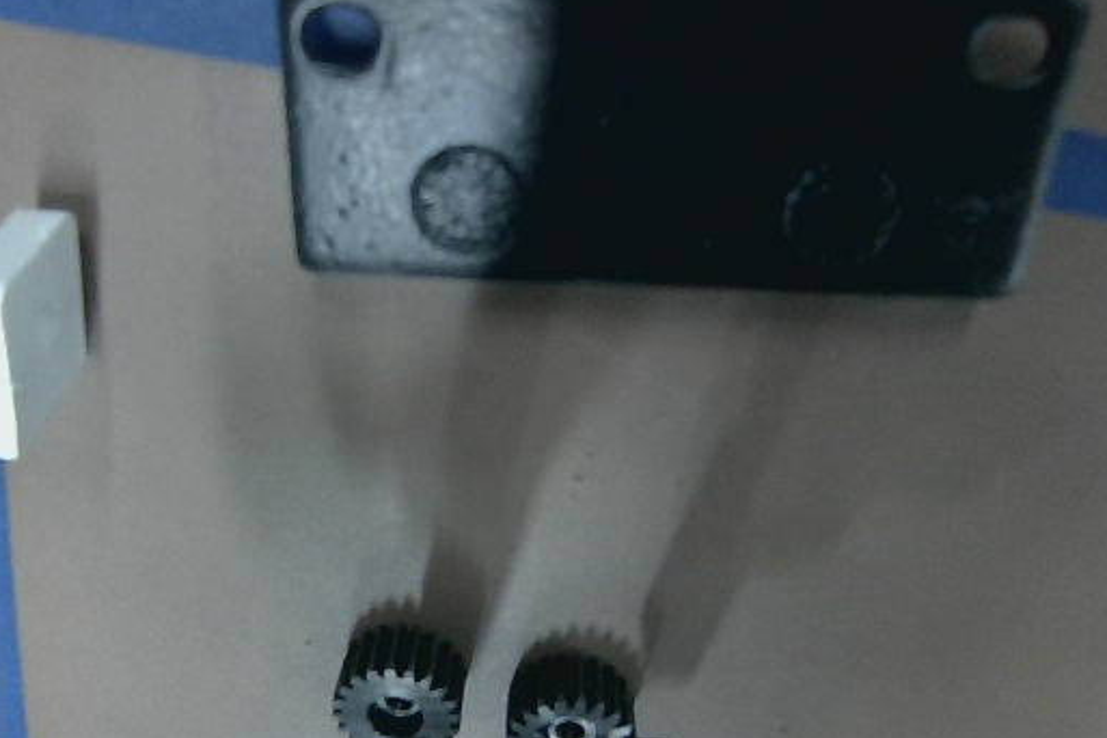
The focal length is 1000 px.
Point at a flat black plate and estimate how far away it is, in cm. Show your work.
Position in the image: (682, 126)
Opposite edges: (286, 88), (1056, 122)
Apparent size = √((1056 − 286)² + (122 − 88)²) = 771 px
Actual size ≈ 8.8 cm
Depth = focal length × actual size ÷ apparent size = 1000 × 8.8 ÷ 771 = 11.4 cm
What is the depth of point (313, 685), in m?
0.178
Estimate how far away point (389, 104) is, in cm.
11.8
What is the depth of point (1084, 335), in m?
0.135
